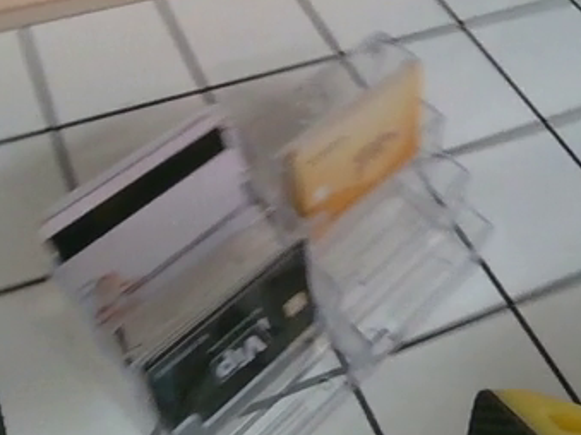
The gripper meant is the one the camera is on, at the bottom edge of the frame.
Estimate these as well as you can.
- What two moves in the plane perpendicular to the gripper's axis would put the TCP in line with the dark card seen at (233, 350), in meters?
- Right by 0.001 meters; down by 0.120 meters.
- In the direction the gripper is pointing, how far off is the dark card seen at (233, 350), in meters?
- Approximately 0.152 meters.
